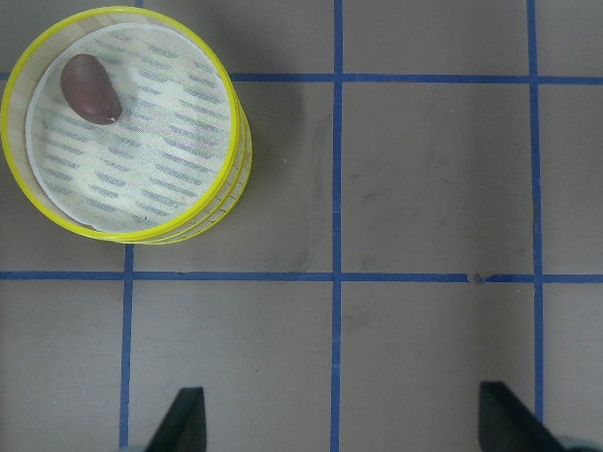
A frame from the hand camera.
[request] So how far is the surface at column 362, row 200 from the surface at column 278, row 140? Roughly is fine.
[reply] around 0.12 m
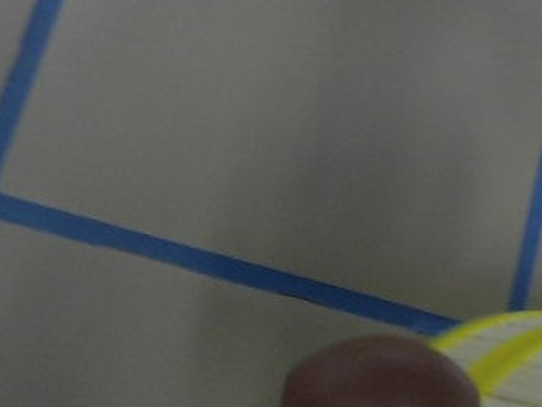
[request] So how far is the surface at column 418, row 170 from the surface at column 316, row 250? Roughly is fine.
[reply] around 0.06 m
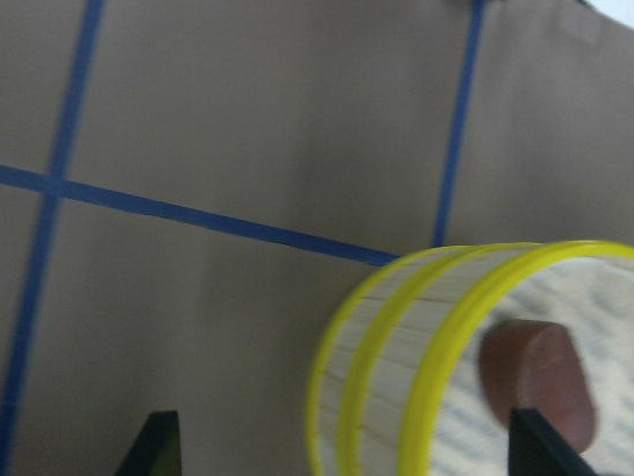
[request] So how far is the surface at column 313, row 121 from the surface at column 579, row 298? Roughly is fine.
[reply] around 0.19 m
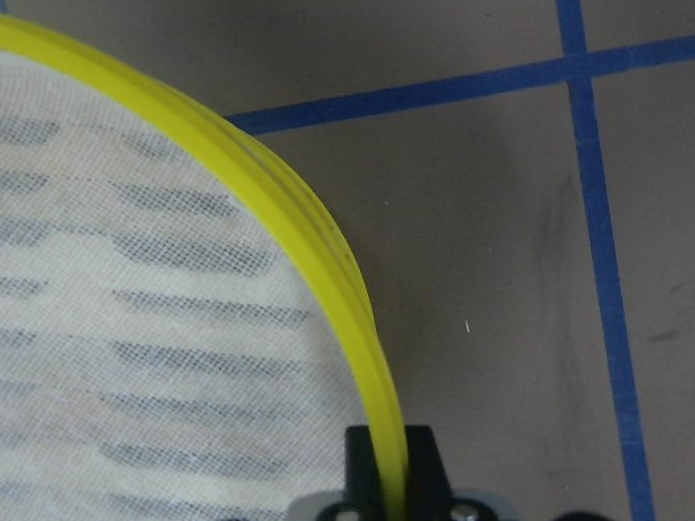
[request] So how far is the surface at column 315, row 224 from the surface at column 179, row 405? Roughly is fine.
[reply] around 0.07 m
